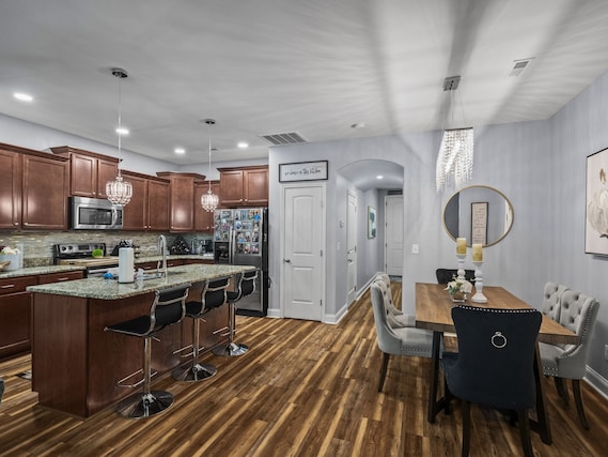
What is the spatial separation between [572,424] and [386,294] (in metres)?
1.56

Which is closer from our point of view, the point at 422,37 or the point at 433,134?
the point at 422,37

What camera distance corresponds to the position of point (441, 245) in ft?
14.8

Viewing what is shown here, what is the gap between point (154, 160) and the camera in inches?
250

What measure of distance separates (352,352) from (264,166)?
10.7ft

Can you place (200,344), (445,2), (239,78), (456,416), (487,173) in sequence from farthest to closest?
(487,173) > (200,344) > (239,78) > (456,416) > (445,2)

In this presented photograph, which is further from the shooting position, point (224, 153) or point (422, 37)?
point (224, 153)

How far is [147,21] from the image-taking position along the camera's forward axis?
2153 millimetres

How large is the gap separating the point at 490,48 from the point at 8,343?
5.24 meters

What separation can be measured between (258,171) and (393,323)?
11.2ft

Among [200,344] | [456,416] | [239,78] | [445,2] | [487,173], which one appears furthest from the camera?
[487,173]

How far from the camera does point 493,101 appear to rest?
3.55 metres

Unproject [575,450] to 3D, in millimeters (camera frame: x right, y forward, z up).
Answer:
(1712, 2175, -1399)

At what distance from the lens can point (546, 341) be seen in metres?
2.12

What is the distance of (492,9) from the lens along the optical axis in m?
2.08

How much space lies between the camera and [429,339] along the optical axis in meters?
2.79

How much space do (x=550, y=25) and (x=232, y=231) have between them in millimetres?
4422

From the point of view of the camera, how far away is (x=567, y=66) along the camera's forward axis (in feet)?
9.28

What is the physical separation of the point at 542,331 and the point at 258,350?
274 cm

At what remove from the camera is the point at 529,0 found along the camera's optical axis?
2.01m

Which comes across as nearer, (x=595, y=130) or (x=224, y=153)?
(x=595, y=130)

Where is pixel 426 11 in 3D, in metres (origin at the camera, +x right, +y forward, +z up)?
(0.76, 2.10, 1.35)

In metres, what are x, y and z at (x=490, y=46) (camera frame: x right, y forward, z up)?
(1.36, 2.49, 1.33)
